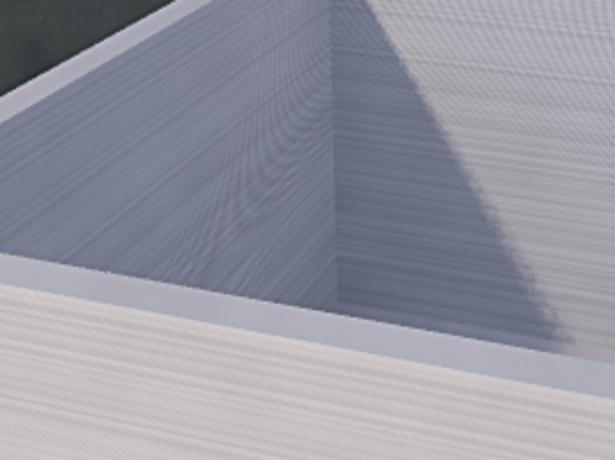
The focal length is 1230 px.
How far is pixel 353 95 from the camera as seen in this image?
66.8 cm

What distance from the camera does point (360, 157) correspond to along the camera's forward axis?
683mm

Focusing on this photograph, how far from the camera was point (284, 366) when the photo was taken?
0.947 feet

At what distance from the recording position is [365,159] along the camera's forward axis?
68.2 cm

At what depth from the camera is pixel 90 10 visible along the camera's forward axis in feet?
9.293
